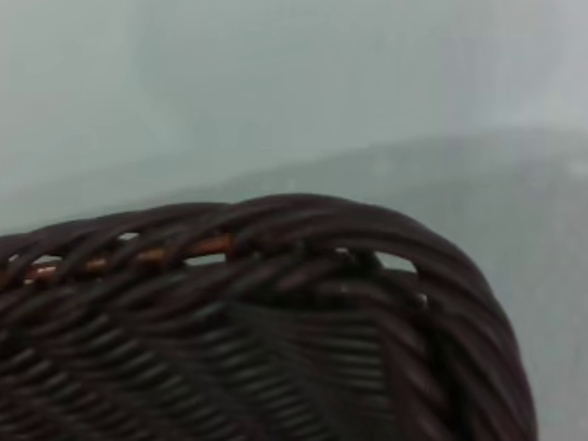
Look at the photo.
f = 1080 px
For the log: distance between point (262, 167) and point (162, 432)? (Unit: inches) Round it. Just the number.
3

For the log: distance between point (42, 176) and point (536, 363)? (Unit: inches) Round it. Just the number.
6

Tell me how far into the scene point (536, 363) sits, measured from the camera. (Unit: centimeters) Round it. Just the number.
27

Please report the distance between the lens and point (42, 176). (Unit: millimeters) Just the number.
334

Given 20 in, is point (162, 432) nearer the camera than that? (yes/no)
Yes

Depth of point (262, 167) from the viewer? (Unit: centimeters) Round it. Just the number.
31

